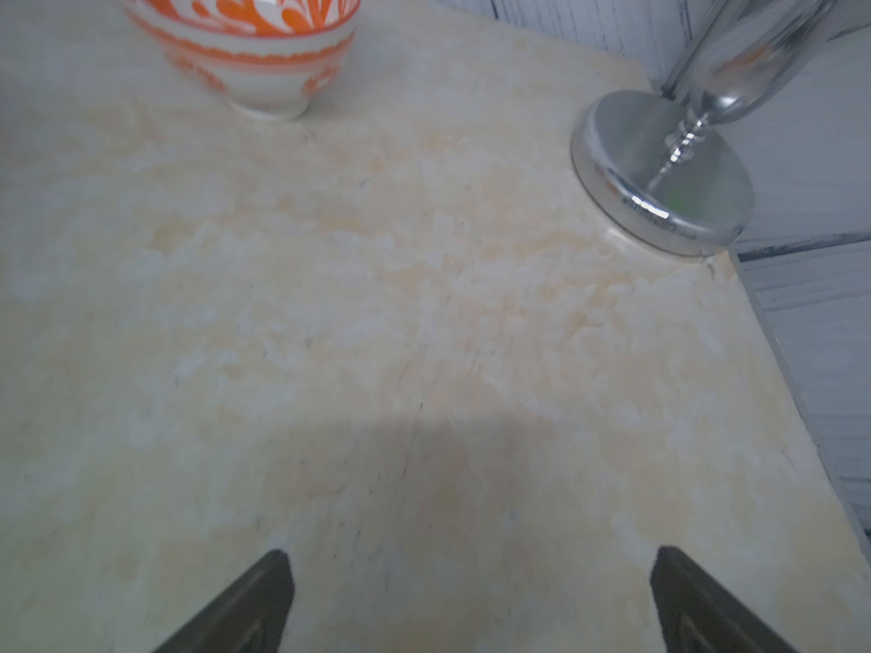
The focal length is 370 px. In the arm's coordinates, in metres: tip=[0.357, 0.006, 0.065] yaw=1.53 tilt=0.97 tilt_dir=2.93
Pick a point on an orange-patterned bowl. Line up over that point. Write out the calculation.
Orange-patterned bowl: at (252, 50)
Where the gripper would land: (441, 549)
Gap right in the image ~ -0.101 m
Gap up in the image ~ 0.177 m
Image right, in the arm's axes = (cos(yaw), sin(yaw)) = (cos(1.53), sin(1.53)) = (0.041, 0.999)
Image up, in the arm's axes = (-sin(yaw), cos(yaw)) = (-0.999, 0.041)
Move = gap right * image right + gap up * image up = -0.101 * (0.041, 0.999) + 0.177 * (-0.999, 0.041) = (-0.181, -0.094) m
Target = tip + move = (0.357, 0.006) + (-0.181, -0.094) = (0.176, -0.088) m
Distance to move = sqrt((-0.181)**2 + (-0.094)**2) = 0.204 m
Lined up before the move (within 0.02 m)? 0.204 >= 0.02, so no
